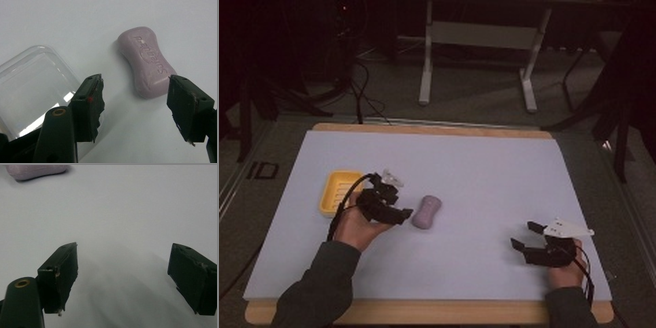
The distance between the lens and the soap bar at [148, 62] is 16 centimetres.
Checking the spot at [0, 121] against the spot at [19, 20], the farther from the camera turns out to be the spot at [19, 20].
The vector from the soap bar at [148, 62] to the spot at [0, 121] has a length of 18 centimetres.
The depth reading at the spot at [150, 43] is 17 centimetres.
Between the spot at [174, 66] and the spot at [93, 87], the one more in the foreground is the spot at [93, 87].
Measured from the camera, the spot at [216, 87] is 18 centimetres away.
